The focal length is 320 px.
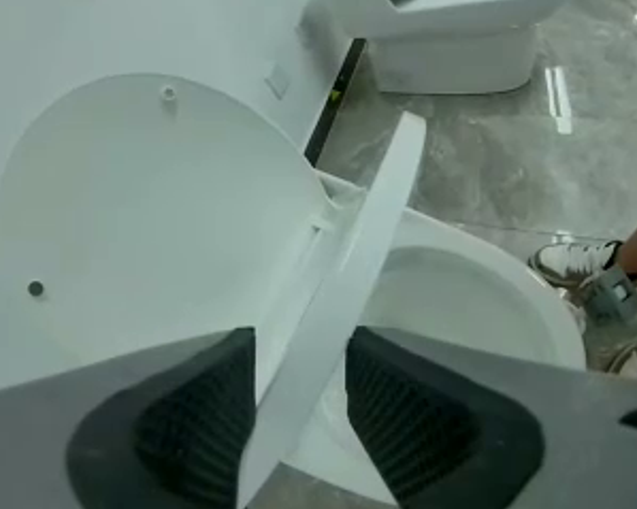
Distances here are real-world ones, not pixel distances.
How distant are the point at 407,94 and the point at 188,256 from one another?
1091 millimetres

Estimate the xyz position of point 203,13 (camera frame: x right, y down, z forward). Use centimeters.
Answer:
(-28.9, -58.5, 62.1)

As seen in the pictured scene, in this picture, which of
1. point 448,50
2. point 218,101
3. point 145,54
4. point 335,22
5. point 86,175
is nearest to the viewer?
point 86,175

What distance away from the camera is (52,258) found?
0.931 feet

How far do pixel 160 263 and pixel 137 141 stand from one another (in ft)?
0.49

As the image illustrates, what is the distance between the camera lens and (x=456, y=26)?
2.382 ft

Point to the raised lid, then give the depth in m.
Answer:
[148, 209], 0.346 m

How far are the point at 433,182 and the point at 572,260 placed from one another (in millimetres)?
457

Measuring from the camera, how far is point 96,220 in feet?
1.01

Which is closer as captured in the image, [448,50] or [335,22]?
[448,50]

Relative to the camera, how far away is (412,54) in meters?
0.95

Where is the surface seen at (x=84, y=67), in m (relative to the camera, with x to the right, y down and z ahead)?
(-0.450, -0.333, 0.452)

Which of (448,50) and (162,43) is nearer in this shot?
(162,43)

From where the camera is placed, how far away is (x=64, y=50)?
411 millimetres

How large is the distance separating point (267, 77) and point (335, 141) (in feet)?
1.34

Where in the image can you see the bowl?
(471, 312)

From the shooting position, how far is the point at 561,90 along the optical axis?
2.823ft

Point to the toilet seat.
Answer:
(352, 252)

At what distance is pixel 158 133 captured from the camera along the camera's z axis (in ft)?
1.06

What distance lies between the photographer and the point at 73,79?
446 millimetres
